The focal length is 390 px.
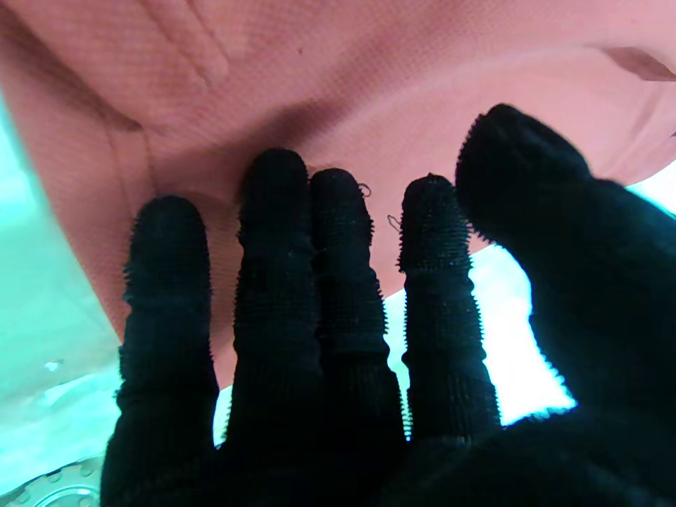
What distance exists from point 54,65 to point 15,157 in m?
0.020

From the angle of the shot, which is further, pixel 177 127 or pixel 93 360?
pixel 93 360

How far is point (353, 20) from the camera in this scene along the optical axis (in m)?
0.092

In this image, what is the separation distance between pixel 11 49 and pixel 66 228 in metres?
0.041

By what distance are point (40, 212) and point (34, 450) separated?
0.131 m

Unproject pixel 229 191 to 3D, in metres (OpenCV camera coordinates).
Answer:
(-0.031, -0.018, 0.110)

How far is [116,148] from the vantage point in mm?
84

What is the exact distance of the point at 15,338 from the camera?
0.349ft

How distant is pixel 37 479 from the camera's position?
0.174 metres

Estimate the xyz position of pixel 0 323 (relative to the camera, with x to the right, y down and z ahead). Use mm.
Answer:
(-89, 18, 100)

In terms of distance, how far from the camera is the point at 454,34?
113 mm

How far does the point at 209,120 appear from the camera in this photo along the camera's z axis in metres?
0.090

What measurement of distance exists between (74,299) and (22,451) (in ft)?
0.313

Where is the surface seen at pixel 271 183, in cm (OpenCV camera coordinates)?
(-1.7, -1.8, 10.1)

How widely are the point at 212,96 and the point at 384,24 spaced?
48 millimetres

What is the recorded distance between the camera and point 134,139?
0.278 feet

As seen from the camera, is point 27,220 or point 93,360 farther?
point 93,360

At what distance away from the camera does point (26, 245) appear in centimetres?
8.8

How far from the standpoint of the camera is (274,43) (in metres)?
0.086

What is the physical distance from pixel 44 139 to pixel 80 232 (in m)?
0.026

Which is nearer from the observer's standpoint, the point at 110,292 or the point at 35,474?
the point at 110,292
